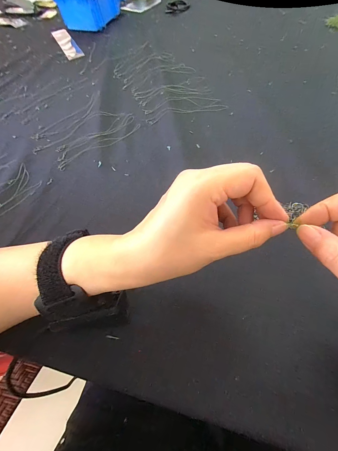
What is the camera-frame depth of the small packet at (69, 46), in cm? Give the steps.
Opposite edges: (58, 30), (77, 58)
True span across the view: about 9.4 cm
Apparent span = sqrt((77 - 58)^2 + (58 - 30)^2) = 34 px
Focal length: about 220 px
Distance from the camera = focal length * true span / apparent span = 220 * 9.4 / 34 = 60.8 cm
